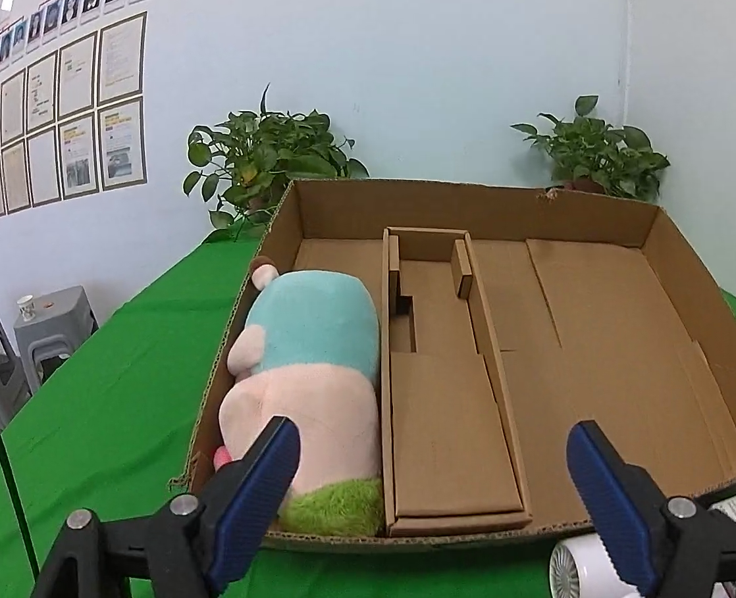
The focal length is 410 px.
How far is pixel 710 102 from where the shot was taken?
1.962 ft

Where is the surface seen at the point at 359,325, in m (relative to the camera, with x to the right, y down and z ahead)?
(-0.006, 0.017, 0.257)

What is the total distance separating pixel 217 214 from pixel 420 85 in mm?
660

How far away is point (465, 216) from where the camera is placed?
43.4 cm

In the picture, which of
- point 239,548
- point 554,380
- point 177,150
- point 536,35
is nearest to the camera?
point 239,548

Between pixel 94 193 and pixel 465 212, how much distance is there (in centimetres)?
140.6

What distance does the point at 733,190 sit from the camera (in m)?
0.58

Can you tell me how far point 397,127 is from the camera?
1.10 m

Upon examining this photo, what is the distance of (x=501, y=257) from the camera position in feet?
1.41

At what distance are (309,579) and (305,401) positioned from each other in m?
0.12

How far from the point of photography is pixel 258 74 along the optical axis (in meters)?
1.05

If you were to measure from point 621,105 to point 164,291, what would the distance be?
132.8 centimetres

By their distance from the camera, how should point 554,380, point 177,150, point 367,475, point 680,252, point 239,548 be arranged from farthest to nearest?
point 177,150, point 680,252, point 554,380, point 367,475, point 239,548

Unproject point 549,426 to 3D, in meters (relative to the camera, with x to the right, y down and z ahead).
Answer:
(0.137, 0.099, 0.279)

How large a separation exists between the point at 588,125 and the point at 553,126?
0.15 metres

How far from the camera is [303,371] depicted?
22.2 cm

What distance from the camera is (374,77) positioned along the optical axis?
1045mm

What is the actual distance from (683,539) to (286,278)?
9.98 inches

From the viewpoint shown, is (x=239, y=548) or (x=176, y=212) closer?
(x=239, y=548)

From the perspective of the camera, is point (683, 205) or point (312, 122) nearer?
point (683, 205)

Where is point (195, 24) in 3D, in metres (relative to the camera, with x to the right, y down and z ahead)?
(-0.579, -0.852, 0.982)

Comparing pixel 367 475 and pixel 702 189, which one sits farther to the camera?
pixel 702 189

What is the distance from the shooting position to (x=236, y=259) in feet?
2.51
